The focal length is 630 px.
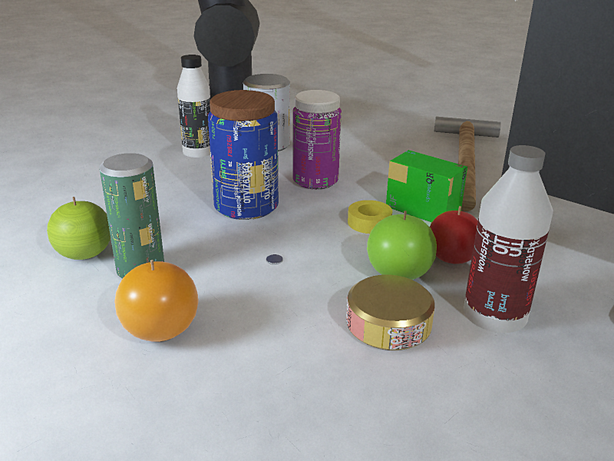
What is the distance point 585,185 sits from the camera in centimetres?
67.2

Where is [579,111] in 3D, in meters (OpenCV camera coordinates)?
(0.281, -0.122, 0.646)

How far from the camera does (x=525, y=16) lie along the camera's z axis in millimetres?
2024

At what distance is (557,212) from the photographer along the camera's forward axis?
0.845 metres

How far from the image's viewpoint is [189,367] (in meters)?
0.571

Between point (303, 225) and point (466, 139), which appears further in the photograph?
point (466, 139)

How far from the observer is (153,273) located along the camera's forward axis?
1.891 ft

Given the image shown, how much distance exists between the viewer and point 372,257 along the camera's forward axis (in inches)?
26.70

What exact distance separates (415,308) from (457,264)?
15.5 cm

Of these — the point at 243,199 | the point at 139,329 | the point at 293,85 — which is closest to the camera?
the point at 139,329

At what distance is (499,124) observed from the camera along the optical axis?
3.505ft

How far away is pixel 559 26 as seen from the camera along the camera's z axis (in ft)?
2.057

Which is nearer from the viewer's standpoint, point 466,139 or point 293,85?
point 466,139

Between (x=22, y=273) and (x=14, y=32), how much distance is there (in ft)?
4.219

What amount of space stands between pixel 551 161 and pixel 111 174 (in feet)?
1.528

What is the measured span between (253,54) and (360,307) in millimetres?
1099

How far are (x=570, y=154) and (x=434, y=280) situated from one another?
0.647 feet

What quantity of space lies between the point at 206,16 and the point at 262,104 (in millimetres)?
381

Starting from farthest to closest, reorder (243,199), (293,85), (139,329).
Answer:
(293,85) → (243,199) → (139,329)

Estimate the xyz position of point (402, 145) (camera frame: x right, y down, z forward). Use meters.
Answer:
(0.159, -0.142, 1.046)

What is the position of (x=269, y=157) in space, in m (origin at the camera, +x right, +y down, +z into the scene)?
(-0.047, -0.091, 0.782)

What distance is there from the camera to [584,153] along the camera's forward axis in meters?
0.659
